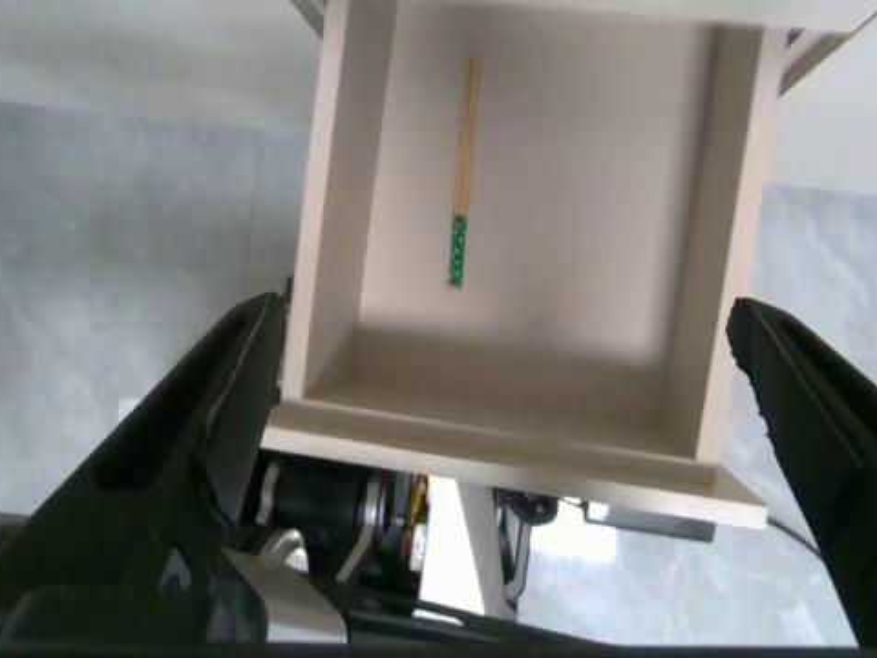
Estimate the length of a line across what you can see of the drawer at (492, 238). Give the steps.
True span ≈ 36.6 cm
Endpoints: (301, 211), (752, 275)
Span in the image = √((752 - 301)² + (275 - 211)²) = 456 px
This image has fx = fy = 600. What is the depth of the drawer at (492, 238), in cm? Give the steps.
Depth = focal length × true span / span in the image = 600 × 36.6 / 456 = 48.2 cm
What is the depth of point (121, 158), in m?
1.001
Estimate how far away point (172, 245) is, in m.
1.005
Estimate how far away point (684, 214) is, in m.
0.573
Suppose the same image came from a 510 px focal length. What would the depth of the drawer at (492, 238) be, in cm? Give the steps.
Depth = focal length × true span / span in the image = 510 × 36.6 / 456 = 40.9 cm
